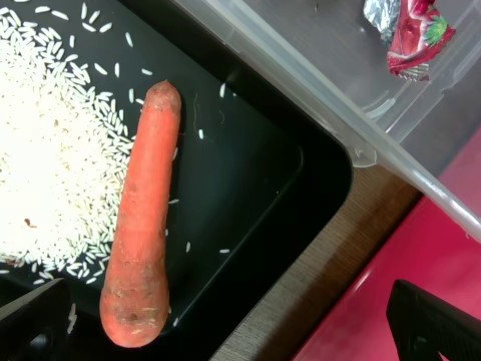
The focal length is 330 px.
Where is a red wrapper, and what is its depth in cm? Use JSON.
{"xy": [425, 33], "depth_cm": 15.7}
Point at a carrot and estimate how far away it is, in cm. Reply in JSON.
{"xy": [133, 306], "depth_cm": 17.0}
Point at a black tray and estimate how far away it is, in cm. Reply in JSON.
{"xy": [263, 176], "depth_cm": 19.7}
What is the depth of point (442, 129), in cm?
20.4
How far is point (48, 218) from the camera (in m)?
0.180
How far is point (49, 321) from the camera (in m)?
0.084
